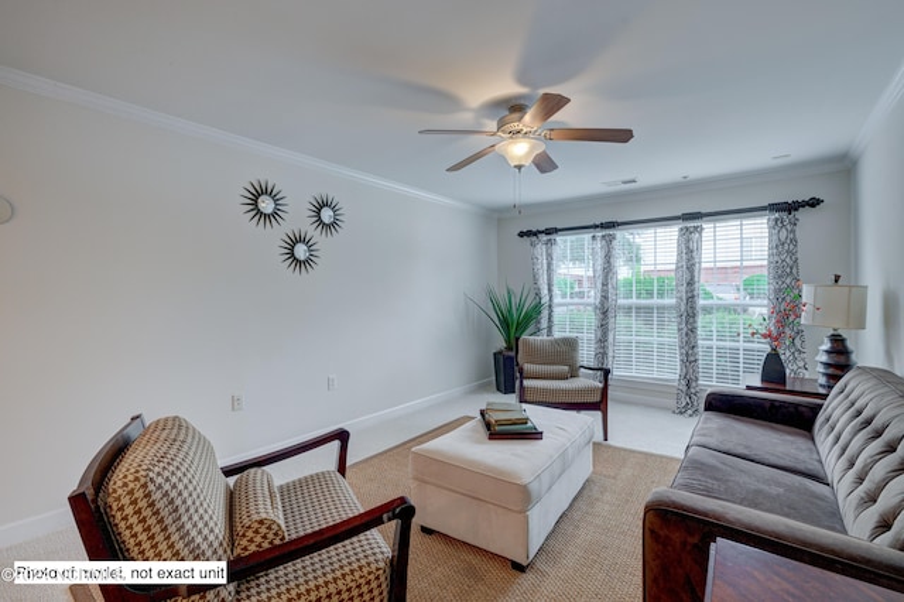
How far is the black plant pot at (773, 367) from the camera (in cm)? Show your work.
Opposite edges: (773, 350), (773, 385)
True size ≈ 26.3 cm
Size in pixels = 385 - 350 = 35 px
Focal length ≈ 400 px
Depth = focal length * true size / size in pixels = 400 * 26.3 / 35 = 300.6 cm
